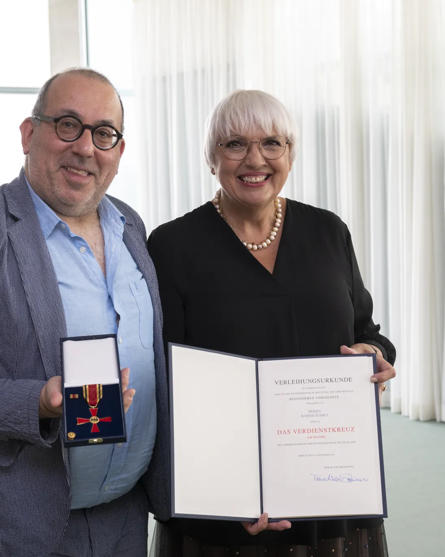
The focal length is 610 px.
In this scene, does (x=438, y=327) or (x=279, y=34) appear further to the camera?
(x=279, y=34)

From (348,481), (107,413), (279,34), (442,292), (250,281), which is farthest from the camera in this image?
(279,34)

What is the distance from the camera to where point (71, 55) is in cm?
629

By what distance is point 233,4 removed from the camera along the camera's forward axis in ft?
18.4

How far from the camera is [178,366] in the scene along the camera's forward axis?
4.32ft

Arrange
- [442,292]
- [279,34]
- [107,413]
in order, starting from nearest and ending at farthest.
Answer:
[107,413], [442,292], [279,34]

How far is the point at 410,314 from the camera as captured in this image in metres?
4.61

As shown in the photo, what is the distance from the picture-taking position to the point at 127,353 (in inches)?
56.5

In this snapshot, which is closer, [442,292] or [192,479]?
[192,479]

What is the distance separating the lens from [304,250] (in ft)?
5.82

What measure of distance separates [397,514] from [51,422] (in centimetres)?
250

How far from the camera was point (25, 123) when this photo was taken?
4.88ft

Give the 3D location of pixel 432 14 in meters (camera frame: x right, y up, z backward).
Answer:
(1.50, 1.89, -4.33)

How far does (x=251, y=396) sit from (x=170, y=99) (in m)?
5.15

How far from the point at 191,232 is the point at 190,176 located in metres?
4.39

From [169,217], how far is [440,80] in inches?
116

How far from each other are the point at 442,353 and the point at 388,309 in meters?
0.61

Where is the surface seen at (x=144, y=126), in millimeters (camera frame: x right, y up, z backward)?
(-797, 1557, -6215)

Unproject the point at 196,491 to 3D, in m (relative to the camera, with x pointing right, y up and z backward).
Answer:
(-0.06, -0.46, -1.32)

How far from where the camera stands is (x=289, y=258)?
1745mm

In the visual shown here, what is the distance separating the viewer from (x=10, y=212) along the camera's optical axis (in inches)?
53.8

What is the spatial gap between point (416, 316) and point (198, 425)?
3.51 meters

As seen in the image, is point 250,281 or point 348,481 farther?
point 250,281
